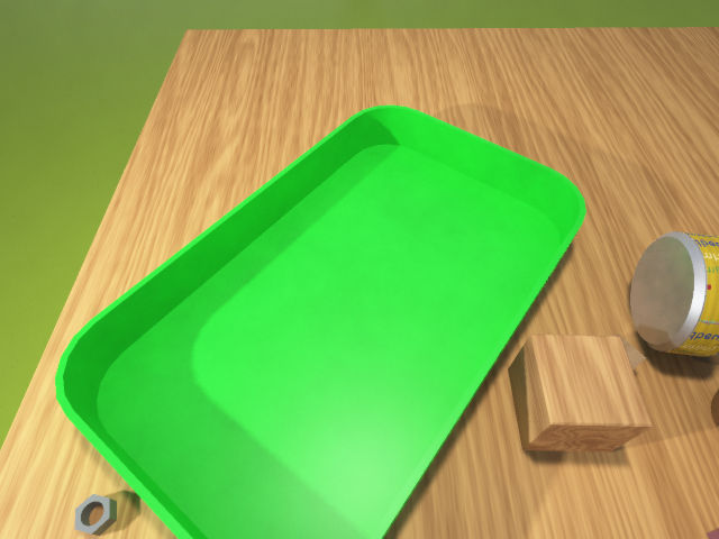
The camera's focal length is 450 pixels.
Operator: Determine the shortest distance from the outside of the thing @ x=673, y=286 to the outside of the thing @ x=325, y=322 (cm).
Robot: 4.9
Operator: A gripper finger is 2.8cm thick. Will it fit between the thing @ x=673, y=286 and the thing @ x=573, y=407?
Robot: Yes
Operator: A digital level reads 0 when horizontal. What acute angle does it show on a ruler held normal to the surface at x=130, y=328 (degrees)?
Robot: 0
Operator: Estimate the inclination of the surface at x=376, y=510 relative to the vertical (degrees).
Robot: 90
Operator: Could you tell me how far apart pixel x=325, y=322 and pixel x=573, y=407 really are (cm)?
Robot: 17.8
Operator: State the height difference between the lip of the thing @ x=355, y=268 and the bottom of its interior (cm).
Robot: 4.4
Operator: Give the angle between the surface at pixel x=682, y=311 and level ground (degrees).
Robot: 90
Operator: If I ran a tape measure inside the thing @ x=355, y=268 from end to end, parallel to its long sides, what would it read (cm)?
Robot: 36.5
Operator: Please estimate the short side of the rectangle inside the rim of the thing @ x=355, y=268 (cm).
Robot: 21.8
